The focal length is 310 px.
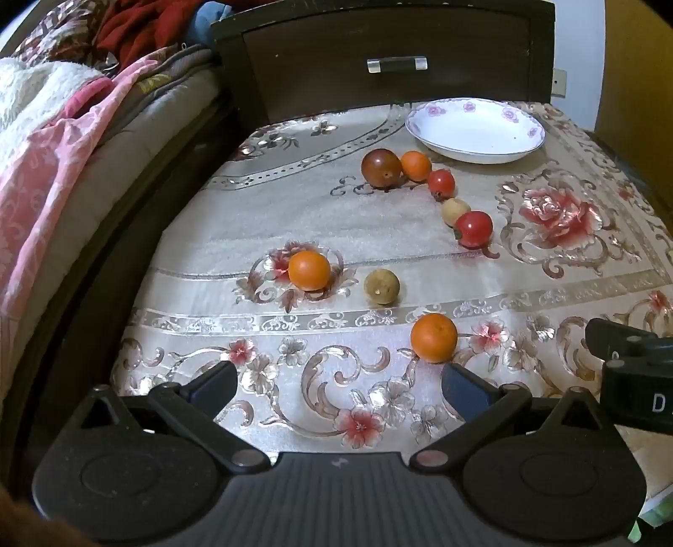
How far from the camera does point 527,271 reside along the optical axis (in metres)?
0.22

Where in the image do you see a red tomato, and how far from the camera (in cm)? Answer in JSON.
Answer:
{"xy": [474, 228], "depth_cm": 23.4}

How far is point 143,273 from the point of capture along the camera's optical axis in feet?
0.89

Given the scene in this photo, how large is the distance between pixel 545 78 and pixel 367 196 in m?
0.41

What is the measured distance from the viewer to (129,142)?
24.9 cm

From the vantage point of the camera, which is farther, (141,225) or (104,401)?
(141,225)

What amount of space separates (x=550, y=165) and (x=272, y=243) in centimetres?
33.9

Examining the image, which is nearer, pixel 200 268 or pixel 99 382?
pixel 99 382

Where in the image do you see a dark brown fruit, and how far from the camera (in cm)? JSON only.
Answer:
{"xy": [381, 166], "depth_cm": 29.8}

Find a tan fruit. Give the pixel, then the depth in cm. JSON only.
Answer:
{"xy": [382, 286], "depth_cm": 21.7}

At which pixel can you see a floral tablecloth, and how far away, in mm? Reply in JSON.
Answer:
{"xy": [295, 211], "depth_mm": 320}

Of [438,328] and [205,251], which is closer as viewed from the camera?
[438,328]

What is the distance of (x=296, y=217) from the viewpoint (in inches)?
12.27

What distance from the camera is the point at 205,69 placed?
15.06 inches

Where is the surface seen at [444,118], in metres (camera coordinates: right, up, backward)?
(0.149, 0.245, -0.377)

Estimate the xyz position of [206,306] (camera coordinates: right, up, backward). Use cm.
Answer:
(-11.4, -1.3, -25.4)

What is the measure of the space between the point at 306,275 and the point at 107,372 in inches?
7.74

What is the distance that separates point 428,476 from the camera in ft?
0.18

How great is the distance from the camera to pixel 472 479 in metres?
0.05

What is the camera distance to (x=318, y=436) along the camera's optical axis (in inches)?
7.02

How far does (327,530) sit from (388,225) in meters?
0.27

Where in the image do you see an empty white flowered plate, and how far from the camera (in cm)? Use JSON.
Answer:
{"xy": [475, 128], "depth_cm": 35.9}
